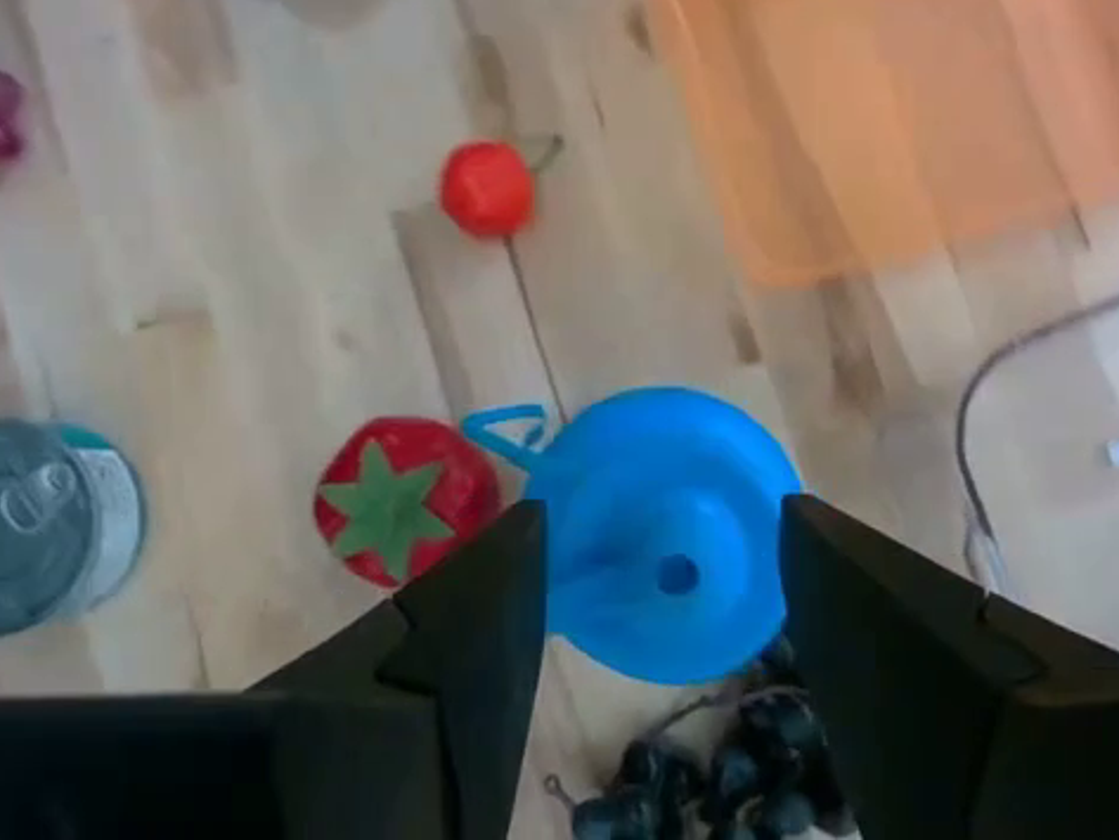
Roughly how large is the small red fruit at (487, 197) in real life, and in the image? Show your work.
Physical size ≈ 3.6 cm
Edges: (487, 143), (487, 237)
Size in the image = 237 - 143 = 94 px
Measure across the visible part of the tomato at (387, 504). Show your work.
Physical size ≈ 5.9 cm
Edges: (332, 549), (467, 441)
Size in the image = sqrt((467 - 332)^2 + (549 - 441)^2) = 173 px
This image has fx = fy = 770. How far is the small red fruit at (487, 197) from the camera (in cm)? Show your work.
Depth = focal length * physical size / size in the image = 770 * 3.6 / 94 = 29.5 cm
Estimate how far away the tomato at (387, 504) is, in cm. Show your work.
Depth = focal length * physical size / size in the image = 770 * 5.9 / 173 = 26.3 cm
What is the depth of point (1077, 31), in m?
0.324
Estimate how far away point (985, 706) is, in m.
0.061
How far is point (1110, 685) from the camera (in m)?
0.060
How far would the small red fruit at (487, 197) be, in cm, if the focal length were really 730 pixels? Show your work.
Depth = focal length * physical size / size in the image = 730 * 3.6 / 94 = 28.0 cm
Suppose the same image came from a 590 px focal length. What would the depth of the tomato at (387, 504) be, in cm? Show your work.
Depth = focal length * physical size / size in the image = 590 * 5.9 / 173 = 20.1 cm
